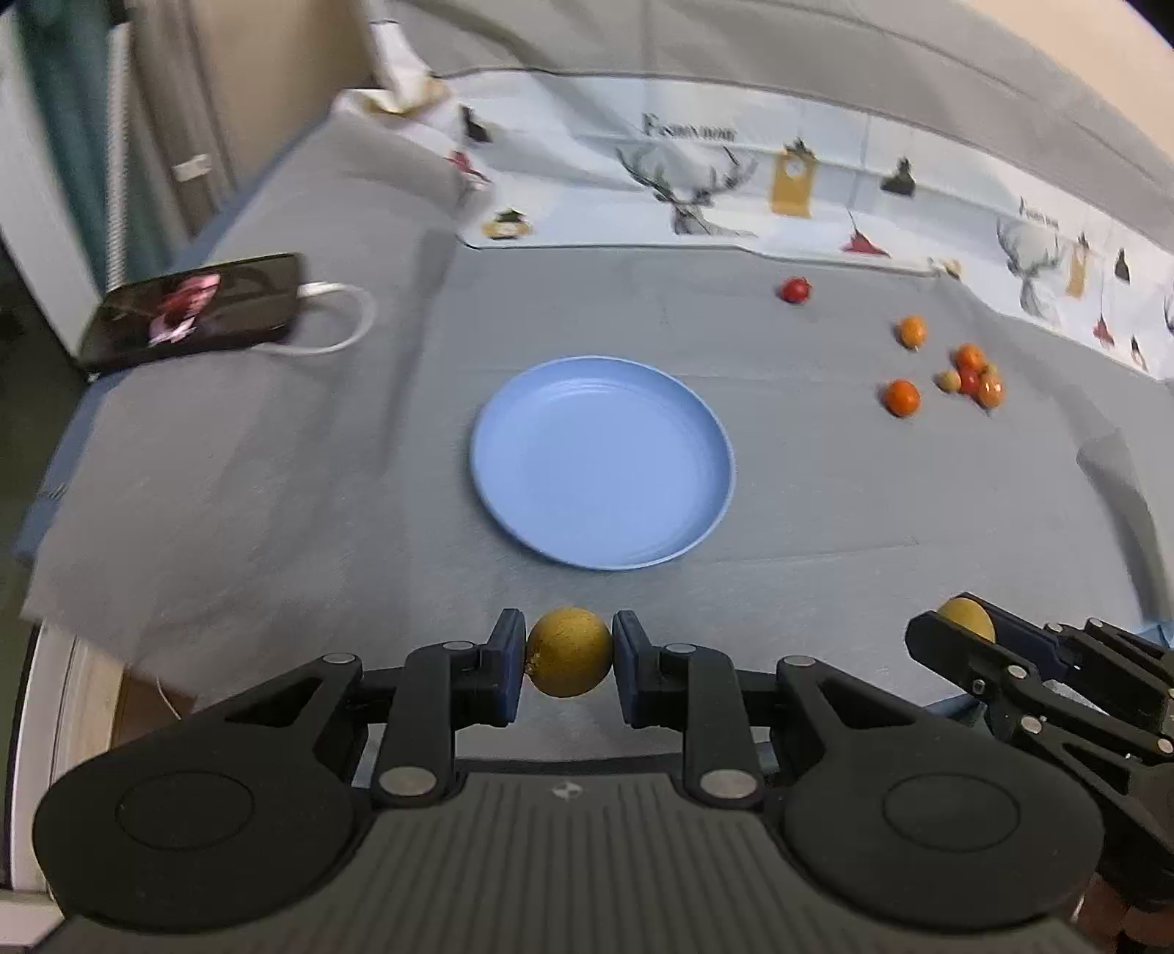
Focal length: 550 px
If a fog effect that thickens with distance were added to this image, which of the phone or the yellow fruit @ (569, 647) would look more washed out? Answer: The phone
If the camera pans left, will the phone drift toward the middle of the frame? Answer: Yes
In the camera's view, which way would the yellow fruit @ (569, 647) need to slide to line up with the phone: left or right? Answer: Left
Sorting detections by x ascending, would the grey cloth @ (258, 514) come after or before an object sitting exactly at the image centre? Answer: Before
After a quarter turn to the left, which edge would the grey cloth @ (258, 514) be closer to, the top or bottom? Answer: Bottom
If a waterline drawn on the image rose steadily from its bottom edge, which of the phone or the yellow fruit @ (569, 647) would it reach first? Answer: The yellow fruit
